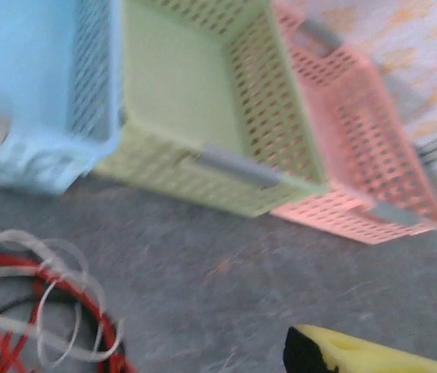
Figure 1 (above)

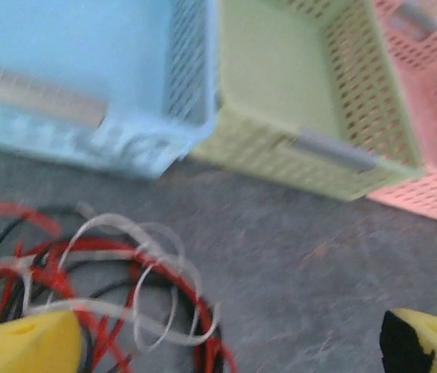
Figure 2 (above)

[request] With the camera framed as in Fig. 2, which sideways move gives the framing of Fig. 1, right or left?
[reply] Right.
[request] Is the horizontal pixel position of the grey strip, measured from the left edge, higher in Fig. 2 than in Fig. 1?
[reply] Yes.
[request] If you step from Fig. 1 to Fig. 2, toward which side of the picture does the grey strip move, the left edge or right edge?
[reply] Right edge.
